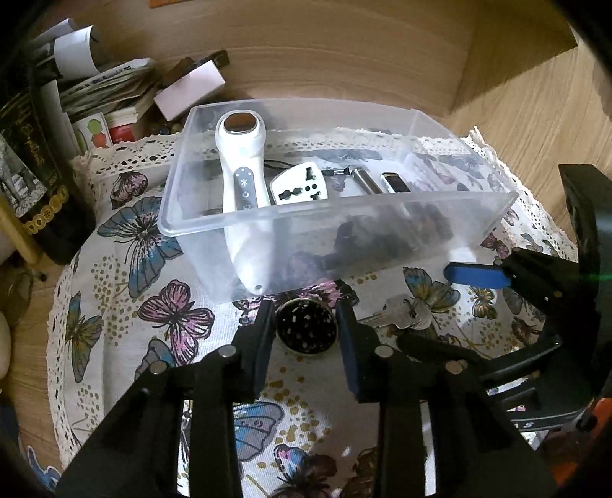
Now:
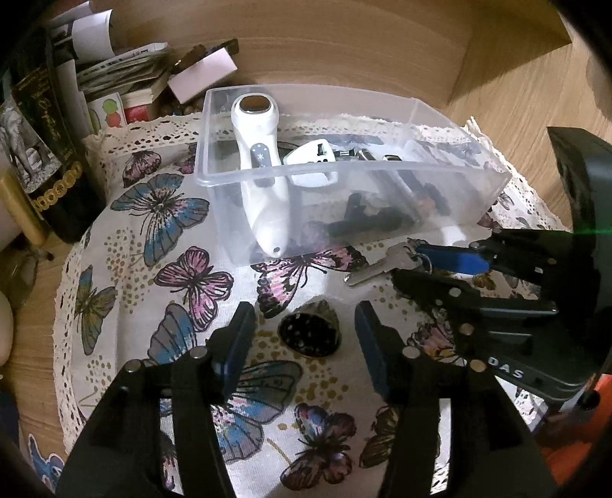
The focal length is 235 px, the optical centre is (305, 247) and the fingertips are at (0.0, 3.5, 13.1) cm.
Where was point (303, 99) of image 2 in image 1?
[296, 113]
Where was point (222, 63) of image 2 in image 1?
[209, 77]
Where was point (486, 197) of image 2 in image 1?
[490, 218]
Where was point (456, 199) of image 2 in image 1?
[458, 221]
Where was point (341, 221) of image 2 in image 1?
[330, 253]
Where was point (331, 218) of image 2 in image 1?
[322, 247]
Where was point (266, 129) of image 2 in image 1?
[251, 151]
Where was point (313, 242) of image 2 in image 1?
[299, 276]
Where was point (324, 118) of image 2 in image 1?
[319, 132]
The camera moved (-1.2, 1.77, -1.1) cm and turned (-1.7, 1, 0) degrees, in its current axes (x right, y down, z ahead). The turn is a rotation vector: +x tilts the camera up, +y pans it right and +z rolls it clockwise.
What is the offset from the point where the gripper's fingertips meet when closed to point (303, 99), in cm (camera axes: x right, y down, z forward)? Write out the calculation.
Same point in image 1: (296, 113)
Lens distortion: too large to triangulate
Depth by eye ≈ 21.7 cm
Right of the camera ≈ -0.2 cm
Down from the camera ≈ -15.8 cm
Offset = (right, down, depth) − fingertips = (-0.2, -15.8, 21.7) − (0.0, 3.5, 13.1) = (-0.2, -19.3, 8.6) cm
Would closing now pinch that exact spot? no
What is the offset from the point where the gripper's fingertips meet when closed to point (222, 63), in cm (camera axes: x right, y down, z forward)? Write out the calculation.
Same point in image 1: (209, 77)
Lens distortion: too large to triangulate
Depth by eye ≈ 18.0 cm
Right of the camera ≈ -8.8 cm
Down from the camera ≈ -19.4 cm
Offset = (right, down, depth) − fingertips = (-8.8, -19.4, 18.0) − (0.0, 3.5, 13.1) = (-8.8, -22.9, 4.9) cm
Would closing now pinch that exact spot? no
